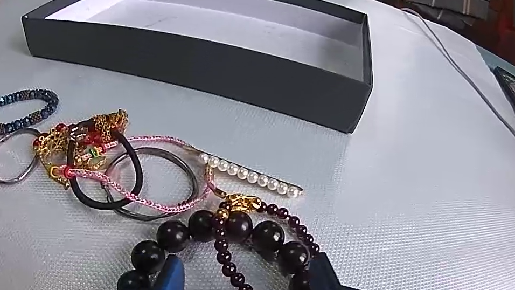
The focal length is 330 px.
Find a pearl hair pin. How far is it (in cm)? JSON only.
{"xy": [249, 175], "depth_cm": 17.5}
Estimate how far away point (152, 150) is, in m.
0.182
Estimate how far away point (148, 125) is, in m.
0.199
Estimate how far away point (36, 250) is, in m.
0.133
